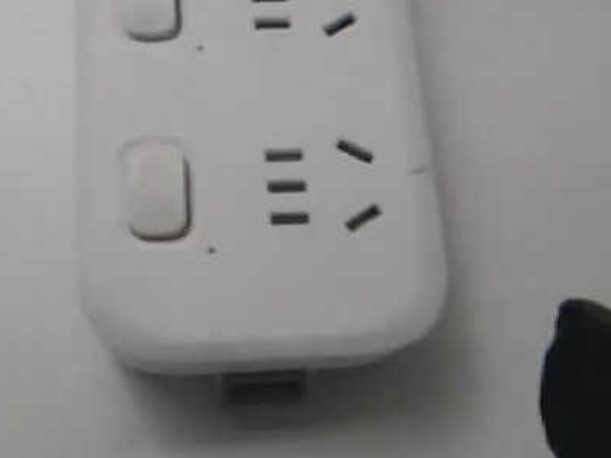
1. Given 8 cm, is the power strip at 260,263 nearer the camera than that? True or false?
False
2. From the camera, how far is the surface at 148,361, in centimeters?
Approx. 14.0 cm
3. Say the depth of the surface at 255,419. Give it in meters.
Approx. 0.164 m
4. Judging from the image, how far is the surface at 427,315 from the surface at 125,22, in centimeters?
Approx. 8.3 cm
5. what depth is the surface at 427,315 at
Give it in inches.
Approx. 5.7 in
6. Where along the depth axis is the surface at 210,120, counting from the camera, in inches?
Approx. 6.0 in
